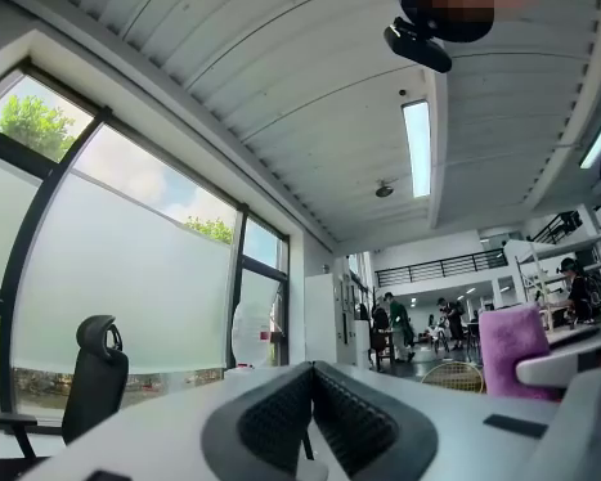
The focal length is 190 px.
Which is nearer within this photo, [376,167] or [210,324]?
[210,324]

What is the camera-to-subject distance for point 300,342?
2240mm

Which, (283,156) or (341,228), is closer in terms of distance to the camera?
(283,156)

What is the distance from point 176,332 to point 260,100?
206.1 cm

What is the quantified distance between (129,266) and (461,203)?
4224mm

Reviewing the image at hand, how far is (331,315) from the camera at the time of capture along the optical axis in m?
2.19

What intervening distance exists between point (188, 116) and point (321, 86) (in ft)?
3.70

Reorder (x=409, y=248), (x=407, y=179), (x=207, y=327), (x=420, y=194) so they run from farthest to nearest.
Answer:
(x=409, y=248) → (x=407, y=179) → (x=420, y=194) → (x=207, y=327)

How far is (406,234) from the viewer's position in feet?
10.55

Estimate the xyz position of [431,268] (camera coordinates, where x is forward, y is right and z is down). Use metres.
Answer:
(4.046, 3.117, 0.598)

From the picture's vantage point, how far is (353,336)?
8.257ft

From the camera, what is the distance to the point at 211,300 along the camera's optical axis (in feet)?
5.49

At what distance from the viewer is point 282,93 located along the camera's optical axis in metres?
1.49

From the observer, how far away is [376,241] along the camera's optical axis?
3.50 meters

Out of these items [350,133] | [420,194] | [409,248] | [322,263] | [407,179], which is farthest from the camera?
[409,248]

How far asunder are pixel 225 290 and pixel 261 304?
0.73 meters

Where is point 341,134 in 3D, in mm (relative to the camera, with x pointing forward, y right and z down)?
(1849, 405, -1081)

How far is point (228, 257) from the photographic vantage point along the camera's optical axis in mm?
2009

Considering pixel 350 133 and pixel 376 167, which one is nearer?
pixel 350 133

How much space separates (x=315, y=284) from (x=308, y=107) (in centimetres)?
199.5

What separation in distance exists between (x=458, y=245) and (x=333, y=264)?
10.262 ft

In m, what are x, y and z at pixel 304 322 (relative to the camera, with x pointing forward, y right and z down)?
(2.338, 0.046, 1.041)

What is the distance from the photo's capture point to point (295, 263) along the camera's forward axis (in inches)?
111.07
